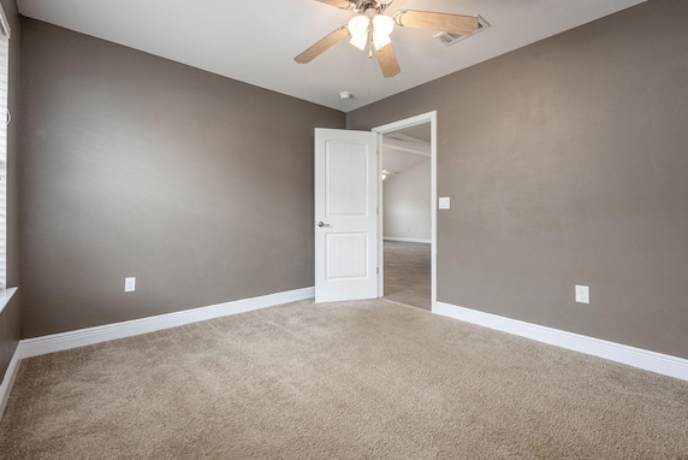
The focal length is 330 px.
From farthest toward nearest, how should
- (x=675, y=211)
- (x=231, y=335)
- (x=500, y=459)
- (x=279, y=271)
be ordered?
(x=279, y=271)
(x=231, y=335)
(x=675, y=211)
(x=500, y=459)

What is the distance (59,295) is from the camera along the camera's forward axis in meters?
2.39

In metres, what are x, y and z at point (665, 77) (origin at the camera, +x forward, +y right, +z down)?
(2.09, 2.05, -0.97)

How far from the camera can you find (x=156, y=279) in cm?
285

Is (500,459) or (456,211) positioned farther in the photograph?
(456,211)

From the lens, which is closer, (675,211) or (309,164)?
(675,211)

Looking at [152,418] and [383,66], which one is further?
[383,66]

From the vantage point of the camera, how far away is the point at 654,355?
2183 millimetres

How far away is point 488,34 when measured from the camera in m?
2.46

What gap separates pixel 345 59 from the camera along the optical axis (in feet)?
9.28

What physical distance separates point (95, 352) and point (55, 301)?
1.57ft

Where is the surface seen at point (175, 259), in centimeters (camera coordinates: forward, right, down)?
(294, -154, 26)

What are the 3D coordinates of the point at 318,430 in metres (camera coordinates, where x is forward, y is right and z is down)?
(1.58, -0.12, 0.95)

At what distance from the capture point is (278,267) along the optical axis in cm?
370

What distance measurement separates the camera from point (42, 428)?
155cm

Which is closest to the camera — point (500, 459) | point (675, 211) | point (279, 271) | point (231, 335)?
point (500, 459)

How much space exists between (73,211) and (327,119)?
9.21 ft

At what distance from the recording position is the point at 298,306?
3.59 meters

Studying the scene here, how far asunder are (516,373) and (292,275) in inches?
96.0

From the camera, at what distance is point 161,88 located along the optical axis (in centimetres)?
281

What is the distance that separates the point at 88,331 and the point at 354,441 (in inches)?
89.4

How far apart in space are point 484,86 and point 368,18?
1.58 meters

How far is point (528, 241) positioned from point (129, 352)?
10.6 feet
